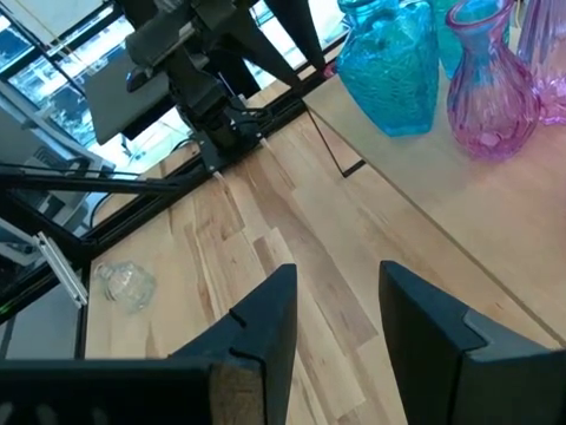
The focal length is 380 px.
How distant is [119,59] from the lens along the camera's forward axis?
138.6 cm

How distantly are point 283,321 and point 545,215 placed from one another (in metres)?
0.236

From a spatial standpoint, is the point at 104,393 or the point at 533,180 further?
the point at 533,180

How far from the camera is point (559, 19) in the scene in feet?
0.759

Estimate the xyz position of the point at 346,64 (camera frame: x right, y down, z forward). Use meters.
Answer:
(0.052, -0.121, 0.310)

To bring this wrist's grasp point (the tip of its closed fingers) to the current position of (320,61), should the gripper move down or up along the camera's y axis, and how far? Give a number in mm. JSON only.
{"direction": "up", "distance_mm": 132}

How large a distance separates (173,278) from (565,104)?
1.794 feet

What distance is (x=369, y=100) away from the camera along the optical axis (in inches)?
12.82

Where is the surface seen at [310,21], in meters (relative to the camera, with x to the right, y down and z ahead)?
(0.020, -0.138, 0.275)

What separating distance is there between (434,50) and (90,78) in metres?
1.426

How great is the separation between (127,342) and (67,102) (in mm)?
3153

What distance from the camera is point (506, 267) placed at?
0.753 feet

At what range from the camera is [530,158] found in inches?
10.48

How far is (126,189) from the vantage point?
2.336ft

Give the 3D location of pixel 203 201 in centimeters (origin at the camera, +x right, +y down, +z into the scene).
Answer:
(-14.4, -2.0, 70.9)

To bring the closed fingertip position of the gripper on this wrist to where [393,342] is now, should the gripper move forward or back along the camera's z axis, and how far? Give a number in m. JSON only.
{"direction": "back", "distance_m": 0.019}

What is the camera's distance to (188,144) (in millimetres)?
871

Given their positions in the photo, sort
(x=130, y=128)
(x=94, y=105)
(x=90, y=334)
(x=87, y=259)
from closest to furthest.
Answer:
(x=90, y=334)
(x=87, y=259)
(x=130, y=128)
(x=94, y=105)

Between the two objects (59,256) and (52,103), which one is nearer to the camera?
(59,256)

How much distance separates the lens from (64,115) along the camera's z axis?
10.298ft

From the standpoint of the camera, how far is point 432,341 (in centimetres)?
6.9

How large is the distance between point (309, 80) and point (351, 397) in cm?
57.8

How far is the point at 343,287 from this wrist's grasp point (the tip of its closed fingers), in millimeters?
355

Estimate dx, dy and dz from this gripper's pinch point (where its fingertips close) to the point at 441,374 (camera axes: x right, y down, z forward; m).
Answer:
(0.012, 0.010, -0.043)

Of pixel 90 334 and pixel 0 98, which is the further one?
pixel 0 98

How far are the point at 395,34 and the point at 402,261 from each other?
0.814 ft

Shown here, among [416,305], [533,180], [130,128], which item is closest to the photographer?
[416,305]
